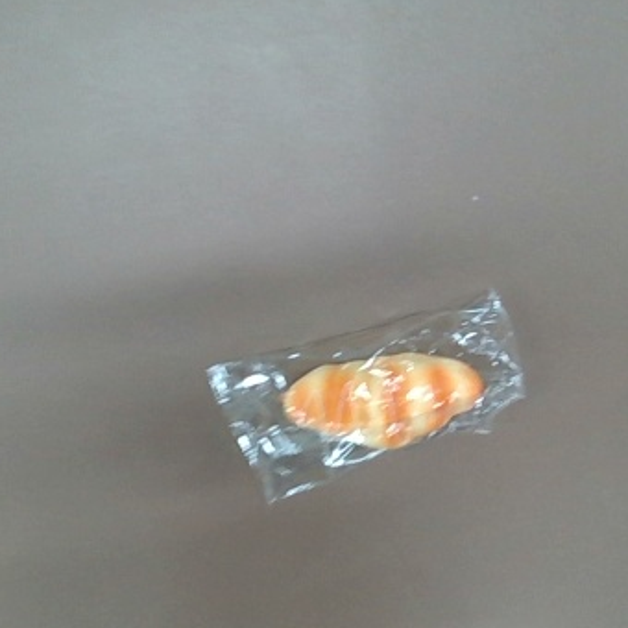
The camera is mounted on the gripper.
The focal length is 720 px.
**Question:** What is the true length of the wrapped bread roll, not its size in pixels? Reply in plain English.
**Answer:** The real-world length of the wrapped bread roll comes to approximately 14.0 centimeters.

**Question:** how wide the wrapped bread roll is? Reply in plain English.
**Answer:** In reality, the wrapped bread roll is 6.7 centimeters wide.

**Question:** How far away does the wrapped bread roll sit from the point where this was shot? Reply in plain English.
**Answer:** The z-distance from the camera to the wrapped bread roll is 48.8 centimeters.

